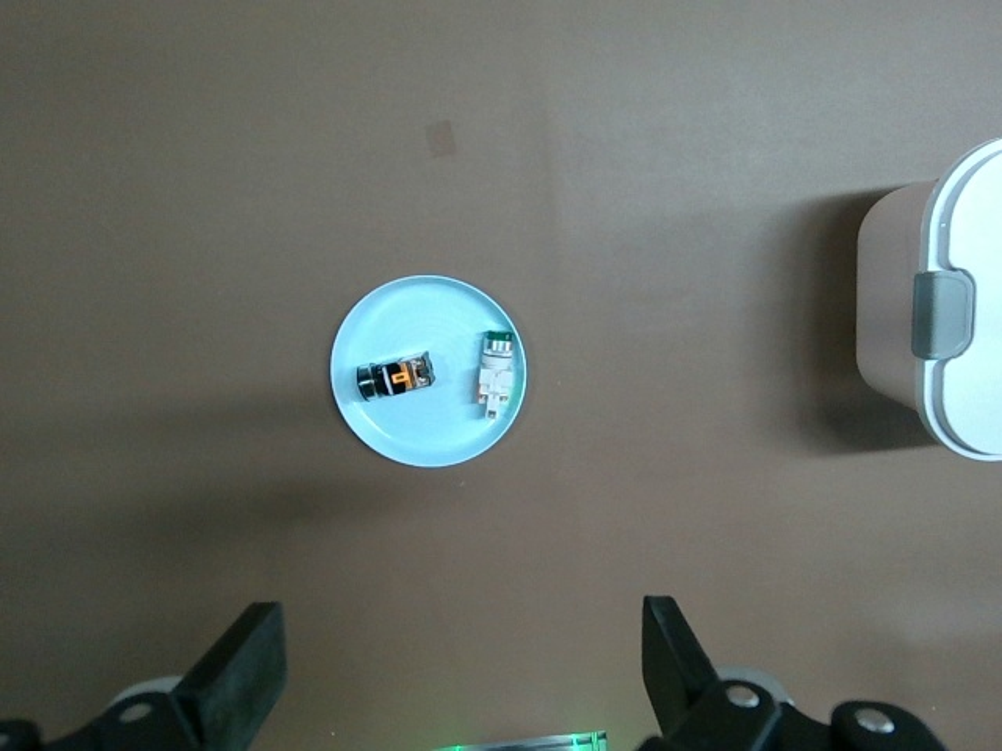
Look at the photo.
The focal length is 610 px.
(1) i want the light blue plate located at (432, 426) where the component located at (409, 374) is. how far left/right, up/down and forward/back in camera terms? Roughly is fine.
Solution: Left by 2 cm, then up by 5 cm, then back by 4 cm.
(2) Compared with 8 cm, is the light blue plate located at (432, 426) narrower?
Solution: No.
